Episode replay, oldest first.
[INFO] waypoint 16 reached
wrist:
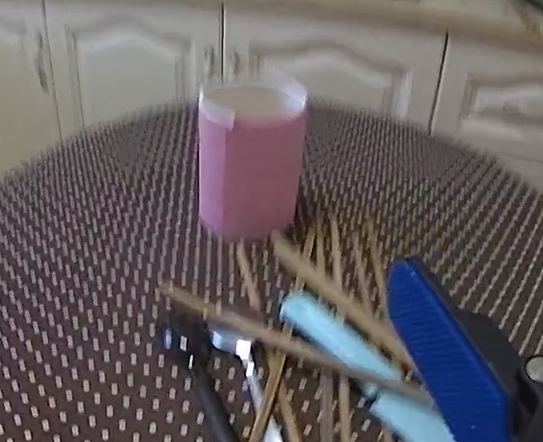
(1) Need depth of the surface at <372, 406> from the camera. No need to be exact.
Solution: 28 centimetres
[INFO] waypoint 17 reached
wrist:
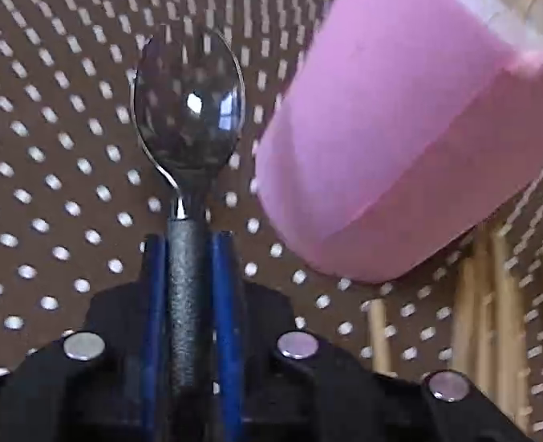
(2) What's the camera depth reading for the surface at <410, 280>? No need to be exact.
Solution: 19 centimetres
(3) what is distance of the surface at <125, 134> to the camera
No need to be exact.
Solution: 17 centimetres
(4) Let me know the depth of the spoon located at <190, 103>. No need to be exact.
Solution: 16 centimetres
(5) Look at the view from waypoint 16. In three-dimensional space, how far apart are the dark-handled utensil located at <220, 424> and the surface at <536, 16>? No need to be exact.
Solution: 90 centimetres
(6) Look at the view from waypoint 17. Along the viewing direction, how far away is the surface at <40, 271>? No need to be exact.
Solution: 14 centimetres
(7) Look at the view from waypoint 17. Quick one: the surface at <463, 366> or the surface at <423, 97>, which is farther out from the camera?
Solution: the surface at <463, 366>
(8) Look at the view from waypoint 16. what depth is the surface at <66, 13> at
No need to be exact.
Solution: 89 centimetres
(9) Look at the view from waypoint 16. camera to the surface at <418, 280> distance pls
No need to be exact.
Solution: 11 centimetres
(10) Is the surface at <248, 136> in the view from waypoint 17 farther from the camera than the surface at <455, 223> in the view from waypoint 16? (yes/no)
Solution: no
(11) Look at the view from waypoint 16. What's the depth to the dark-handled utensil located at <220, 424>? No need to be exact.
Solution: 26 centimetres
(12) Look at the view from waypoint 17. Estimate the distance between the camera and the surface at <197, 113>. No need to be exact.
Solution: 16 centimetres
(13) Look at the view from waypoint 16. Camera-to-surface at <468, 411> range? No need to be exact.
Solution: 9 centimetres
